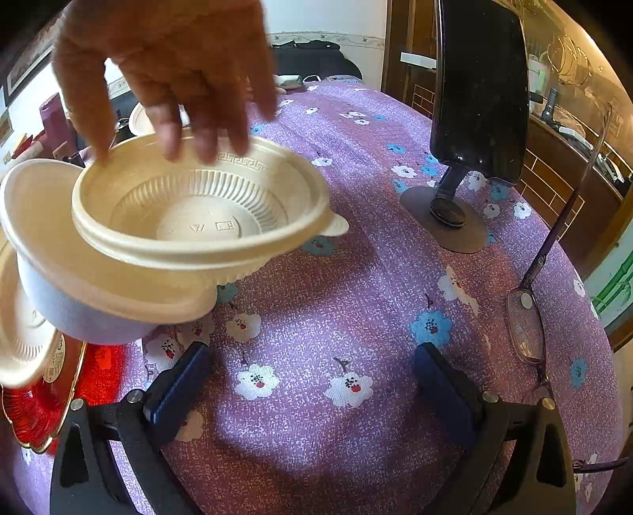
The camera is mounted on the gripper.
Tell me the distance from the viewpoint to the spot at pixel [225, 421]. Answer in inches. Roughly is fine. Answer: Looks like 4 inches.
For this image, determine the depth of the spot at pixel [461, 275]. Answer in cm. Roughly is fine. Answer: 14 centimetres.
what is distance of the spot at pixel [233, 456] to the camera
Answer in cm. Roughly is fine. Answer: It's roughly 8 centimetres from the lens.
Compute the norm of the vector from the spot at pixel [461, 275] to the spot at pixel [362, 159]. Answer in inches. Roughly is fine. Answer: Straight line: 5 inches.
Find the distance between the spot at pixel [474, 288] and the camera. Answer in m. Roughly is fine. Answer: The spot at pixel [474, 288] sits about 0.13 metres away.
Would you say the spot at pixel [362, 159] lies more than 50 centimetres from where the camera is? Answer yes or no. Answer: No
